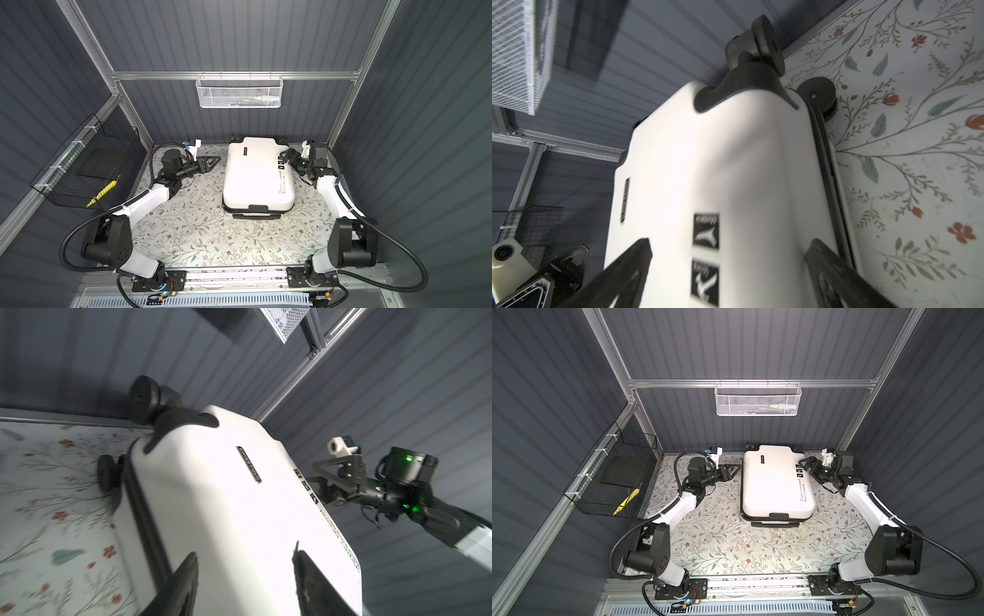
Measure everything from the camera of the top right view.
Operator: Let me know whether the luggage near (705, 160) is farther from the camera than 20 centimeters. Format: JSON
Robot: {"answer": false}
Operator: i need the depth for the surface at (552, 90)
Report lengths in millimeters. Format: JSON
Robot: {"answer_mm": 461}
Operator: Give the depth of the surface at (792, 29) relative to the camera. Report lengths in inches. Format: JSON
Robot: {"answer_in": 14.2}
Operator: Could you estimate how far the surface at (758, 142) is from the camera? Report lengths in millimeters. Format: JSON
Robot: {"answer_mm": 117}
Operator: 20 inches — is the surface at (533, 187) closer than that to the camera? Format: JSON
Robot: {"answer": false}
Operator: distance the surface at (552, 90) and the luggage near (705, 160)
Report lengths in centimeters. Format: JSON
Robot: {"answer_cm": 57.9}
